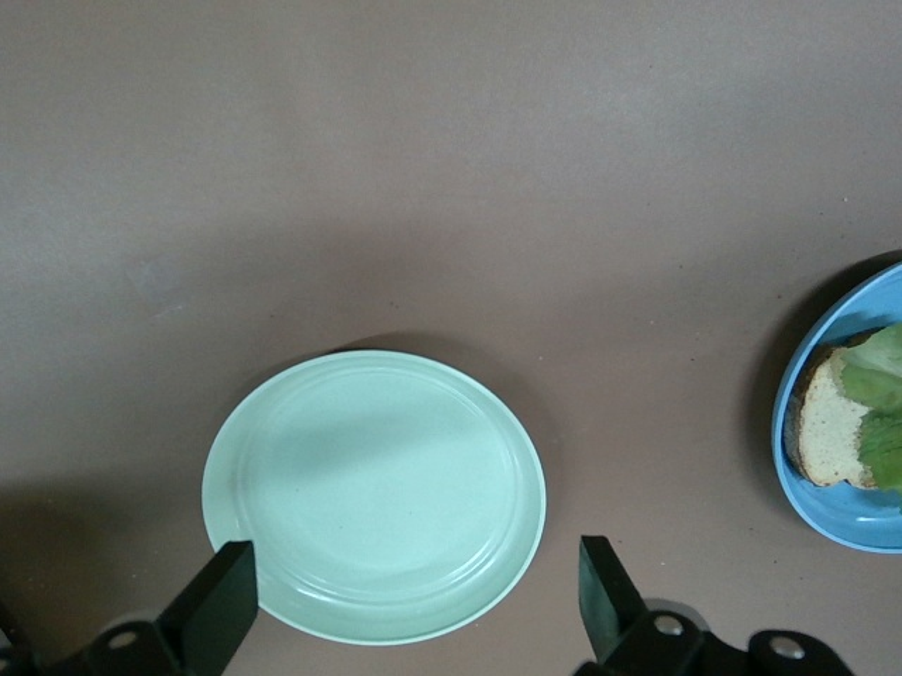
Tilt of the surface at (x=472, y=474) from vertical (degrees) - 83°
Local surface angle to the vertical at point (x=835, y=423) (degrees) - 86°
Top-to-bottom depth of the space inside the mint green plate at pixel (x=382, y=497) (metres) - 0.022 m
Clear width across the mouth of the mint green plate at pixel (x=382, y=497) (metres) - 0.189 m
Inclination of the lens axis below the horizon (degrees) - 73°
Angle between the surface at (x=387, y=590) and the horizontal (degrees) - 18°
